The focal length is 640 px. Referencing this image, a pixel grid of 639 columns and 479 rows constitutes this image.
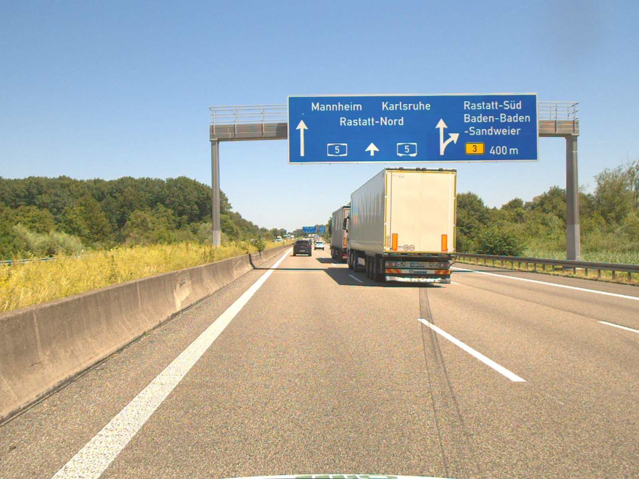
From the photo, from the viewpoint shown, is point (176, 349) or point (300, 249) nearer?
point (176, 349)

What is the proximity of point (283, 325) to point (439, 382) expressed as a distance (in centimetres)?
518

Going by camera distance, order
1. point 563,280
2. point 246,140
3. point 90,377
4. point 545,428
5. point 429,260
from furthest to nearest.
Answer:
point 246,140, point 563,280, point 429,260, point 90,377, point 545,428

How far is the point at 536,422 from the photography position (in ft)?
18.4

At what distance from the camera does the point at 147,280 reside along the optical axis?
1131cm

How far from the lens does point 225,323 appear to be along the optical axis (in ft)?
39.5

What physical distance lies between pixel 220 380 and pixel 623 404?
13.5 ft

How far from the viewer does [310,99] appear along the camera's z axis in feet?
114

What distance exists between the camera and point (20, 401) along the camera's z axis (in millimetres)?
5597

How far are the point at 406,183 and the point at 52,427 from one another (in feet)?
56.9

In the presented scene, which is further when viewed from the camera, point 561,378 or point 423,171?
point 423,171

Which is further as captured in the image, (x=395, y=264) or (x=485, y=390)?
(x=395, y=264)

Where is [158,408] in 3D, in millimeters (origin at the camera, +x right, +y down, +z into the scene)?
(-1486, 1479, 5929)

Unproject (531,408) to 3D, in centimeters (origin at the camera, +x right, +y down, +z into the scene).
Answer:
(198, 150, 605)

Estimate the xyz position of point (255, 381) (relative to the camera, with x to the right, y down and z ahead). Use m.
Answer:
(-0.71, 1.49, 7.11)

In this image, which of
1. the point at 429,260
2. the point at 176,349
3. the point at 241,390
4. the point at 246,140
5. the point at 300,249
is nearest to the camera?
the point at 241,390

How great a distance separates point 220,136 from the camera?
115ft

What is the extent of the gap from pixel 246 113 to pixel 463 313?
2322 centimetres

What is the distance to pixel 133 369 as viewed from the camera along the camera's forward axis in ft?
25.1

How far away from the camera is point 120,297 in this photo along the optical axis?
31.0ft

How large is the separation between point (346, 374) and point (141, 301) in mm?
4658

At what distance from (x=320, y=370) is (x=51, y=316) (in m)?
3.09

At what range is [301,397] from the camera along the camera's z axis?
6.42m
